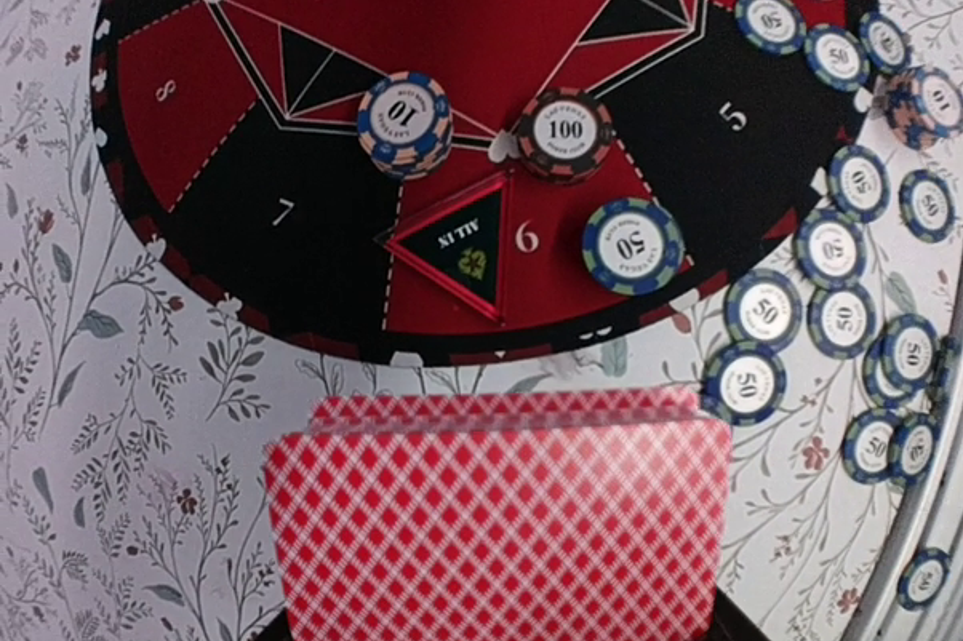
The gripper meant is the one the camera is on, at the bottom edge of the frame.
### Determine how far the end effector tips are from the red-backed card near (x=485, y=574). (Unit: cm) Round it.
3

